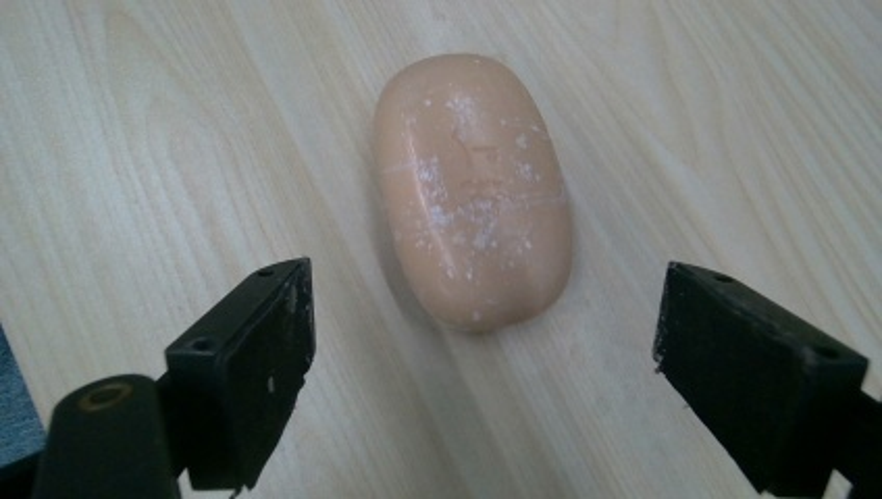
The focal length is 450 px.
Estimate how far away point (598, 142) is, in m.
0.170
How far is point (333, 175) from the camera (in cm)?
16.0
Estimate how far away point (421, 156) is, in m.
0.138
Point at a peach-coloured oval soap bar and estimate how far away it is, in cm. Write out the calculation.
Position in the image: (467, 161)
Endpoints: (439, 56), (506, 322)
Span in the image = sqrt((506 - 439)^2 + (322 - 56)^2) = 274 px
Actual span: about 8.9 cm
Distance from the camera = focal length * actual span / span in the image = 450 * 8.9 / 274 = 14.6 cm
